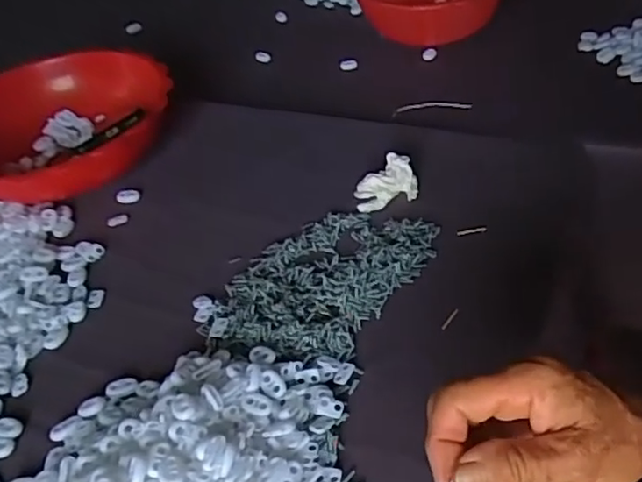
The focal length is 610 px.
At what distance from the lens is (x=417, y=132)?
0.681 metres

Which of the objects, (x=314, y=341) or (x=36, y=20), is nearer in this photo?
(x=314, y=341)

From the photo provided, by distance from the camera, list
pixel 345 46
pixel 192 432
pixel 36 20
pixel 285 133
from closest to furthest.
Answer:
pixel 192 432
pixel 285 133
pixel 345 46
pixel 36 20

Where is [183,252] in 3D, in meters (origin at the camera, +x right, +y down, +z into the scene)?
(-0.126, 0.012, 0.624)

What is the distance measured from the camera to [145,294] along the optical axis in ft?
1.916

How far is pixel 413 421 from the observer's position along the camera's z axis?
430 millimetres

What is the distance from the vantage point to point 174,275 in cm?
59.9

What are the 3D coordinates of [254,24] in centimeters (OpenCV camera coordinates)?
(-9.1, -32.2, 97.0)

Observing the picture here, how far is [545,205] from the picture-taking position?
0.662 m

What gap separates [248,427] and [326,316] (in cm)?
11.3

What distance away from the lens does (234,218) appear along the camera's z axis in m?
0.648

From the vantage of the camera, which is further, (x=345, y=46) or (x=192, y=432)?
(x=345, y=46)

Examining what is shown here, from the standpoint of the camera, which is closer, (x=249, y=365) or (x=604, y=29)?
(x=249, y=365)

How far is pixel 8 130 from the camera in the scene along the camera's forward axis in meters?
0.762

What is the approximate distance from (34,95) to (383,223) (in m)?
0.444

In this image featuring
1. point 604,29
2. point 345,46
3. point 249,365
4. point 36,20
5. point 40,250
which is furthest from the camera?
point 36,20

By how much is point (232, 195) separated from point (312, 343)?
232 millimetres

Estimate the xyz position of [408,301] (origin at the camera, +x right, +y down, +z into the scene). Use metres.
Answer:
(0.075, 0.052, 0.518)

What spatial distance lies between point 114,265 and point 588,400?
1.555ft

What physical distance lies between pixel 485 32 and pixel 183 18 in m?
0.482

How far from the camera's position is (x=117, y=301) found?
0.580m

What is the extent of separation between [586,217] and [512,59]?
0.280 metres

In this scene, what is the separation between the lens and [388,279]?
523mm
